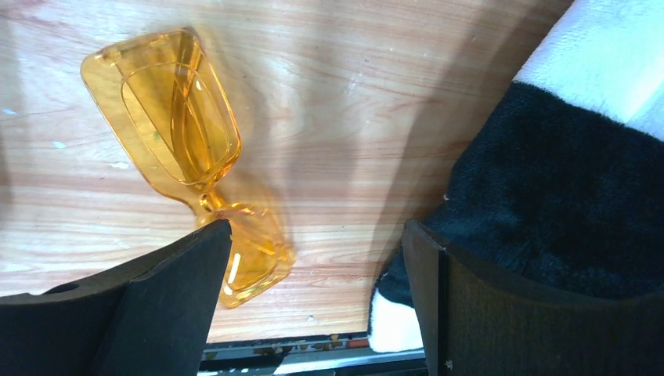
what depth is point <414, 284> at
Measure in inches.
5.2in

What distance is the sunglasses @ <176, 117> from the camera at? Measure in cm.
16.0cm

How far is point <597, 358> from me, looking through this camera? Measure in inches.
1.9in

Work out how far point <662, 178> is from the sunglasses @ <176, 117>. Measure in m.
0.202m

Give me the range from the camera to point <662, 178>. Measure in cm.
12.5cm

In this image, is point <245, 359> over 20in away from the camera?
no

